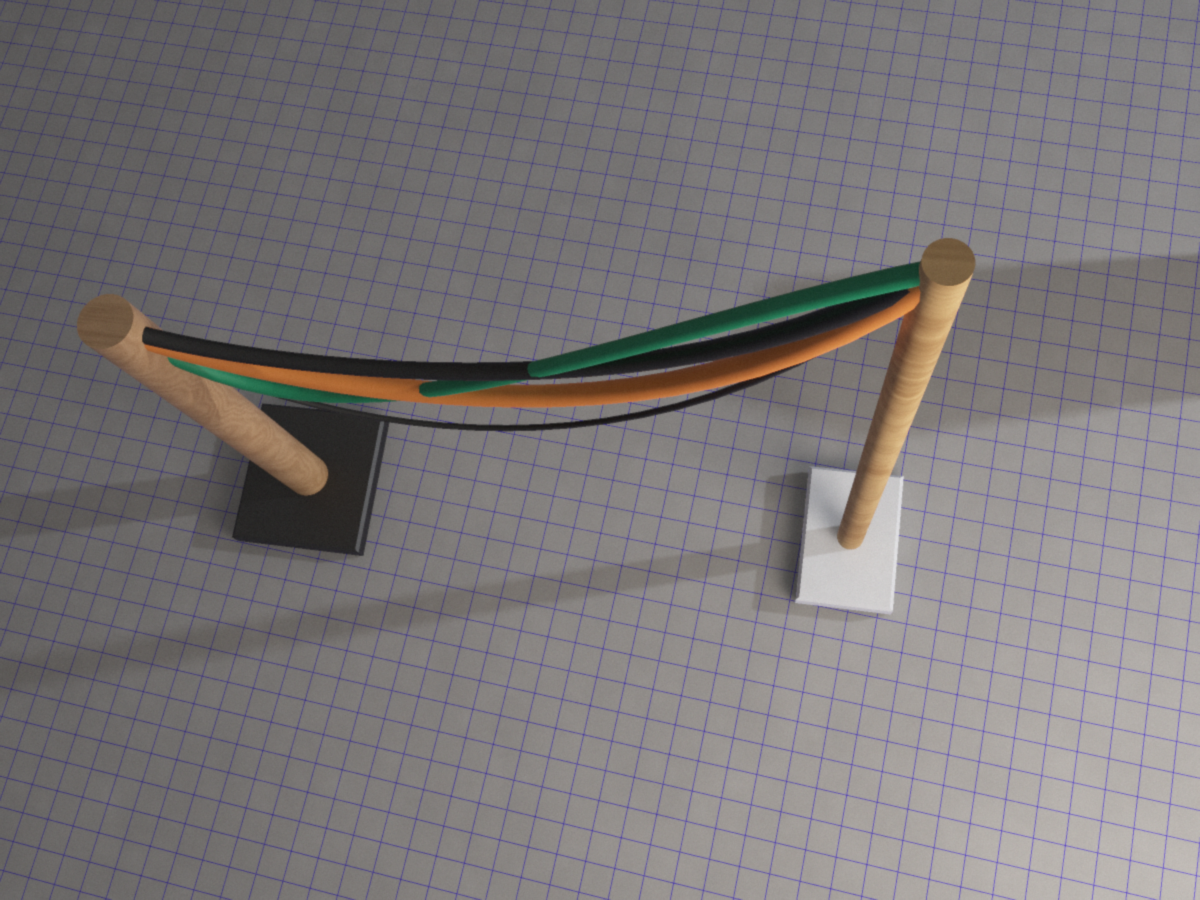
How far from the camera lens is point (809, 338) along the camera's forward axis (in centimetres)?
46.6

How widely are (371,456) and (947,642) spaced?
0.392 meters

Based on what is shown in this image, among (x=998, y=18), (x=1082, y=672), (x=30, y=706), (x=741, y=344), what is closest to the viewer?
(x=741, y=344)

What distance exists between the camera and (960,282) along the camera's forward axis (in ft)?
1.277

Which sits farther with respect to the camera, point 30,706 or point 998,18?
point 998,18

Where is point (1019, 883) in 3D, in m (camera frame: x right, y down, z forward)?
(0.246, 0.254, 0.728)

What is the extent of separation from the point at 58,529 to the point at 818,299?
0.636 metres

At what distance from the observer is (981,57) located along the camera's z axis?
2.890 feet

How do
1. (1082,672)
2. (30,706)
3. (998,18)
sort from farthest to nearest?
(998,18), (30,706), (1082,672)

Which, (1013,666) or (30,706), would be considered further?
(30,706)

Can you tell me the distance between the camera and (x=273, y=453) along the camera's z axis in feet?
2.458

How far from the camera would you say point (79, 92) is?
963 mm

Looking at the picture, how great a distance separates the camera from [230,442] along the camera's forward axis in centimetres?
71.4

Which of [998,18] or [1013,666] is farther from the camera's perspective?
[998,18]

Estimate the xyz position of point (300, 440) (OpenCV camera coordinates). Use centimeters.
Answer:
(-20.4, -0.6, 84.4)

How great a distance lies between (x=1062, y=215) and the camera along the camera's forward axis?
2.758ft

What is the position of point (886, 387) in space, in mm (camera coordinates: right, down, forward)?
(115, -25, 499)

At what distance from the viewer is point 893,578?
77.2 cm

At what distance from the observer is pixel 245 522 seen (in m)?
0.832

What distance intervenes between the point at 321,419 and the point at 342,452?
0.029 m

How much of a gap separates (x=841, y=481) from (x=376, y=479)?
309mm

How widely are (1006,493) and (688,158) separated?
1.053 ft

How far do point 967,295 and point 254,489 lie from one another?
497 millimetres
